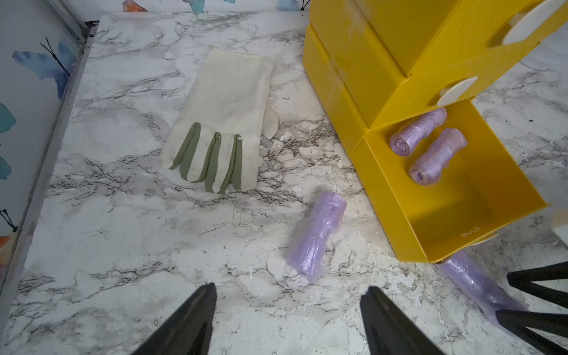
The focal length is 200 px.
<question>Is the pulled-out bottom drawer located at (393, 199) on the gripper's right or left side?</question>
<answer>right</answer>
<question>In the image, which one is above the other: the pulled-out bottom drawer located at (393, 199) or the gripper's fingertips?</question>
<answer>the pulled-out bottom drawer located at (393, 199)</answer>
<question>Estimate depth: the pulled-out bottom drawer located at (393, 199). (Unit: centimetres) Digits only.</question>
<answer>24.5</answer>
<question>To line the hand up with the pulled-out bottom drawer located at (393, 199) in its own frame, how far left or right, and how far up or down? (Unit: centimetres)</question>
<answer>13.1 right, 4.2 down</answer>
